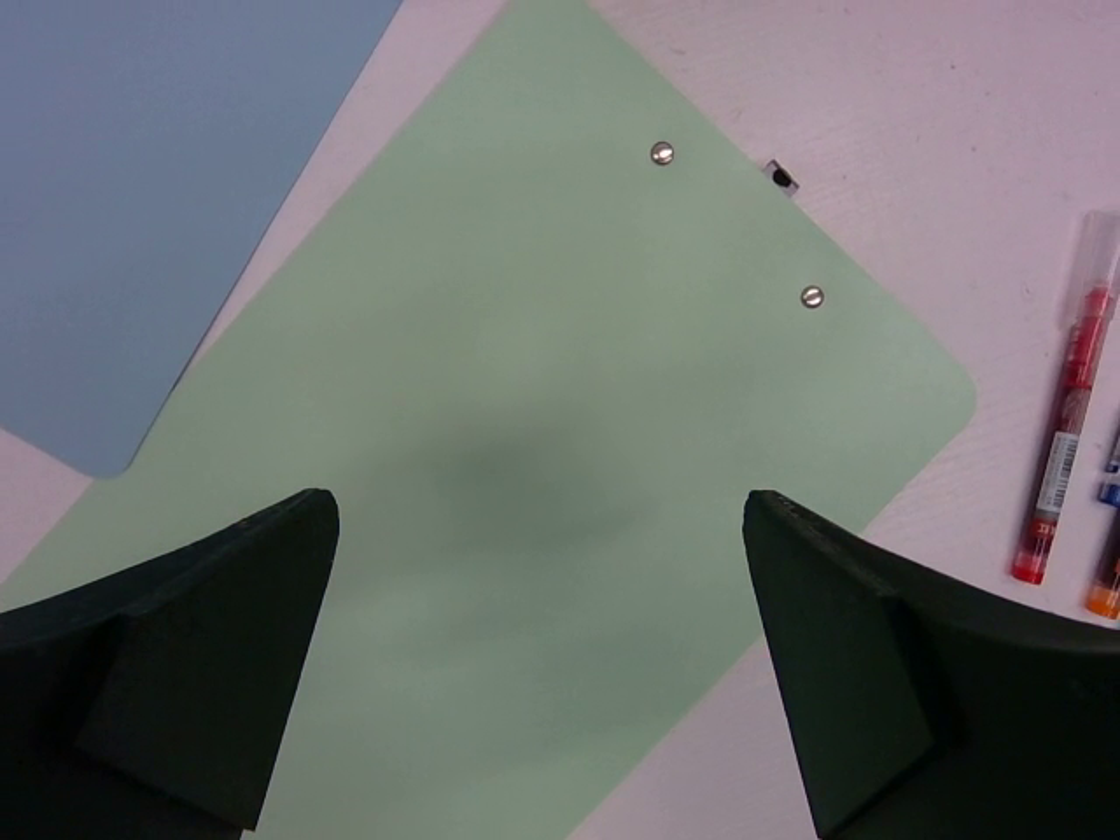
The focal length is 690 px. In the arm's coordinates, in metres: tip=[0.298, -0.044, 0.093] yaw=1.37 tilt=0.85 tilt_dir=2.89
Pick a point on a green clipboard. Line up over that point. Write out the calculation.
Green clipboard: pixel (527, 440)
Where the gripper would land: (534, 465)
Error right in the image: about -0.002 m
Error up in the image: about 0.010 m
Image right, in the arm's axes = (cos(yaw), sin(yaw)) = (cos(1.37), sin(1.37)) = (0.199, 0.980)
Image up, in the arm's axes = (-sin(yaw), cos(yaw)) = (-0.980, 0.199)
Move = error right * image right + error up * image up = -0.002 * (0.199, 0.980) + 0.010 * (-0.980, 0.199) = (-0.010, 0.000) m
New position = tip + move = (0.298, -0.044) + (-0.010, 0.000) = (0.288, -0.044) m
Distance to move = sqrt((-0.010)^2 + 0.000^2) = 0.010 m
Lined up already (within 0.02 m)? 0.010 < 0.02, so yes
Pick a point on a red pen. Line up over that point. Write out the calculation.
Red pen: pixel (1068, 422)
Where the gripper would land: (534, 465)
Error right in the image: about 0.199 m
Error up in the image: about 0.015 m
Image right, in the arm's axes = (cos(yaw), sin(yaw)) = (cos(1.37), sin(1.37)) = (0.199, 0.980)
Image up, in the arm's axes = (-sin(yaw), cos(yaw)) = (-0.980, 0.199)
Move = error right * image right + error up * image up = 0.199 * (0.199, 0.980) + 0.015 * (-0.980, 0.199) = (0.025, 0.198) m
New position = tip + move = (0.298, -0.044) + (0.025, 0.198) = (0.323, 0.154) m
Distance to move = sqrt(0.025^2 + 0.198^2) = 0.200 m
Lined up already (within 0.02 m)? 0.200 >= 0.02, so no
